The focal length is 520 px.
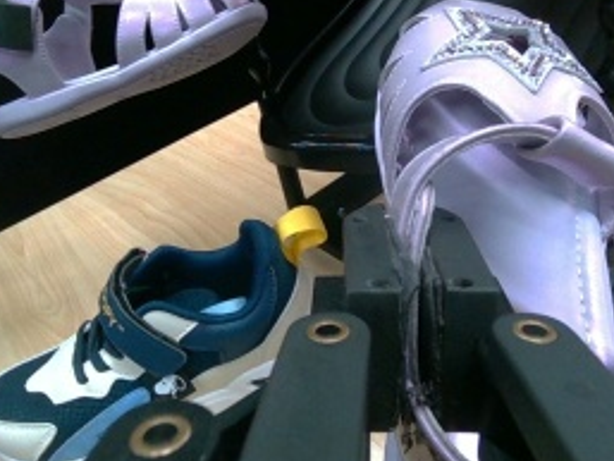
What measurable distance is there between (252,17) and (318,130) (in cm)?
8.9

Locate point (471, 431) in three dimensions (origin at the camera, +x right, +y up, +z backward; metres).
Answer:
(0.026, -0.032, -0.080)

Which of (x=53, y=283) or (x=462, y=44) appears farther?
(x=53, y=283)

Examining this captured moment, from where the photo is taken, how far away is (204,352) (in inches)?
10.87

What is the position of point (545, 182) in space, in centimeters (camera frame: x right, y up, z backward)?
(6.1, 1.2, -12.6)

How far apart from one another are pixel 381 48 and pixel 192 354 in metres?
0.245

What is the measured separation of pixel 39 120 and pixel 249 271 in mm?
149

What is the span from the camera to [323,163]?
33.6cm

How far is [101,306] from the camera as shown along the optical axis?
289 mm

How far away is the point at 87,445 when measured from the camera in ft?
0.954

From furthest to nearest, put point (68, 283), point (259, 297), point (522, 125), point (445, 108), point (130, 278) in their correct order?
1. point (68, 283)
2. point (130, 278)
3. point (259, 297)
4. point (445, 108)
5. point (522, 125)

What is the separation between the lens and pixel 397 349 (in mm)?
78

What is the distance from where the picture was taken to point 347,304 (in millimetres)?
78

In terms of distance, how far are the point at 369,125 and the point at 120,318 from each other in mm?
184

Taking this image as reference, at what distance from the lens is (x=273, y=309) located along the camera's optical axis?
27.7cm

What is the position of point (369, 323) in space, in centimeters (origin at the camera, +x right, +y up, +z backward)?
(0.9, -1.4, -7.8)

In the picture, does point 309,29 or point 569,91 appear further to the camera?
point 309,29

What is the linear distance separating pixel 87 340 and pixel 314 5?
55.27 inches

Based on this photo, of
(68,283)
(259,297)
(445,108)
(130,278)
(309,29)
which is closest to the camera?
(445,108)

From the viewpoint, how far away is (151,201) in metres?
0.542

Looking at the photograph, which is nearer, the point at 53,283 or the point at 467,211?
the point at 467,211

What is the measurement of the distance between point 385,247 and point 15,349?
40.7cm

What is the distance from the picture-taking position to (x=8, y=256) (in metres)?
0.522
